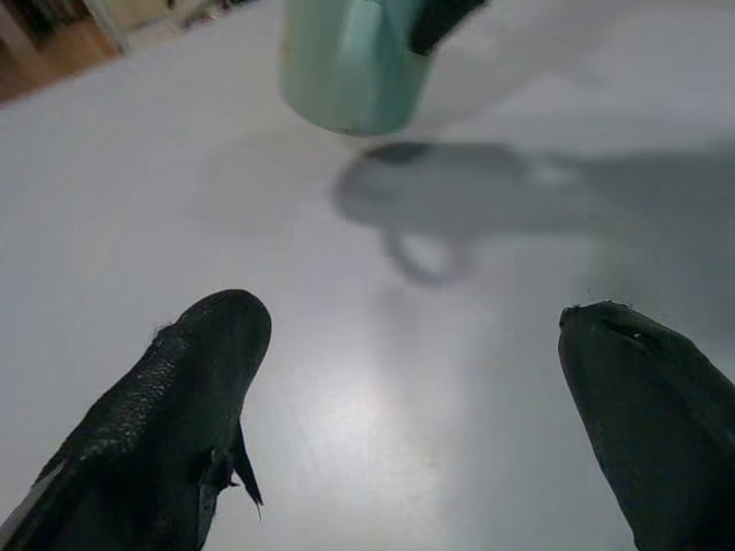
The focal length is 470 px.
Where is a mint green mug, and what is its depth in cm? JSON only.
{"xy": [353, 77], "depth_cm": 20.8}
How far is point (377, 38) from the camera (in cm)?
19.6
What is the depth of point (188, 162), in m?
0.332
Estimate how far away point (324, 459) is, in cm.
18.5
